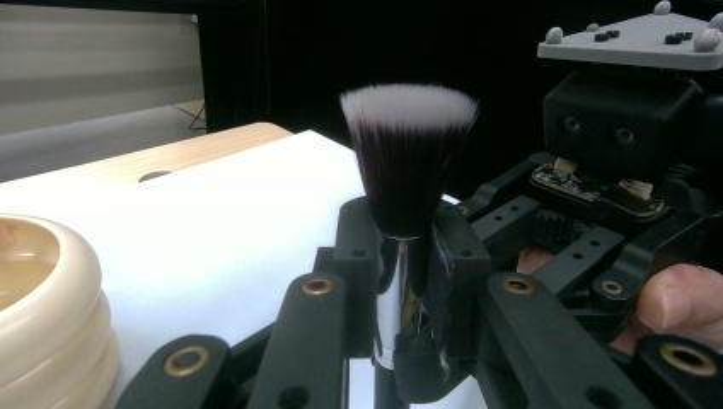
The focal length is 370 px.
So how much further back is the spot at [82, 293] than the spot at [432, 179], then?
My estimate is 9.1 cm.
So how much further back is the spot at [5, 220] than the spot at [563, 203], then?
My estimate is 4.3 cm.
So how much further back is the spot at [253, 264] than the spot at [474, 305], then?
My estimate is 25.7 cm.
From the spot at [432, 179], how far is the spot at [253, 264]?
approx 28.3 cm
